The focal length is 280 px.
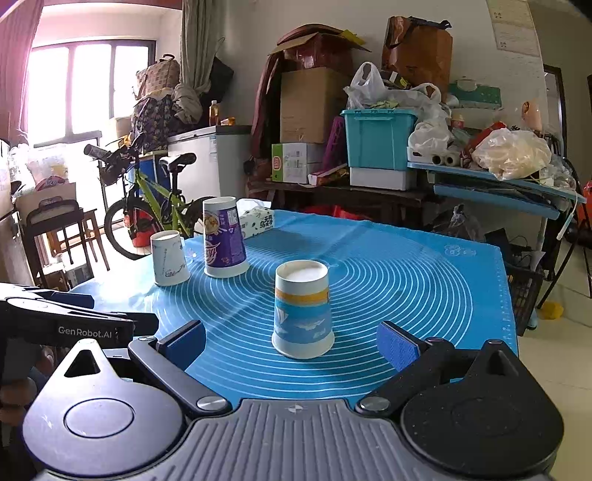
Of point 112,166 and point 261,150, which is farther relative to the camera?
point 261,150

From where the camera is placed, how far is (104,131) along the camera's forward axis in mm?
2100

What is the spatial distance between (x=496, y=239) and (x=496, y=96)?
2.557 feet

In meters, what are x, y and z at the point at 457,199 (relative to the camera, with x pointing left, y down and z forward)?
(-0.718, -0.273, 1.063)

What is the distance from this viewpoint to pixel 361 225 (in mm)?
703

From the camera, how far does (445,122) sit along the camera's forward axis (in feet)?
3.305

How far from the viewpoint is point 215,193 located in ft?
5.262

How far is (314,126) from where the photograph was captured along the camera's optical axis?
4.128ft

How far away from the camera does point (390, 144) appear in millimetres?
1048

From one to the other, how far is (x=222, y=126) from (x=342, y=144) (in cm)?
74.0

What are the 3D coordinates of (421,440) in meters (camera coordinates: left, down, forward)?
(-0.024, 0.035, 0.042)

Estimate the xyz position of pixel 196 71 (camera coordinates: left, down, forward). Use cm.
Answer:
(78.4, -148.1, 169.5)

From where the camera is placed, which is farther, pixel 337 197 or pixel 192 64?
pixel 192 64

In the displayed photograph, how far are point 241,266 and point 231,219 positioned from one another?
0.266 ft

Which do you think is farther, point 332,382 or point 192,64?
point 192,64

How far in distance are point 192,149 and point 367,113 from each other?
114.9 cm

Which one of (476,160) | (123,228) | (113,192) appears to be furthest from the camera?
(113,192)

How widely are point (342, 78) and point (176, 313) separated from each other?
1407mm

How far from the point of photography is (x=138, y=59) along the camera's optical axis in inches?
85.53

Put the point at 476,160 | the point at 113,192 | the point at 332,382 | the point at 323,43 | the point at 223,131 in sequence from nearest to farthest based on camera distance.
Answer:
the point at 332,382
the point at 476,160
the point at 323,43
the point at 223,131
the point at 113,192

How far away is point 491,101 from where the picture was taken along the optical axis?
3.252 feet

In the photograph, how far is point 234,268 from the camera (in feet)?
1.478

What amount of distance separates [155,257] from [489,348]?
45.0 cm
